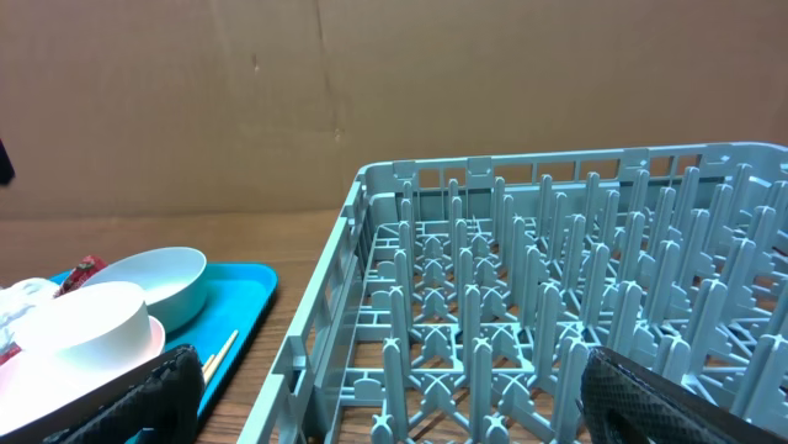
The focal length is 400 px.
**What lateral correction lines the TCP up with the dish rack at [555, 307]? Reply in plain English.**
For the fingers to line up with the dish rack at [555, 307], the hand should shift 11.1 centimeters right.

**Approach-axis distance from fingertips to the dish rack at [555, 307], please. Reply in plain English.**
Looking down the gripper's axis, the fingertips are behind the dish rack at [555, 307] by 14.9 centimeters.

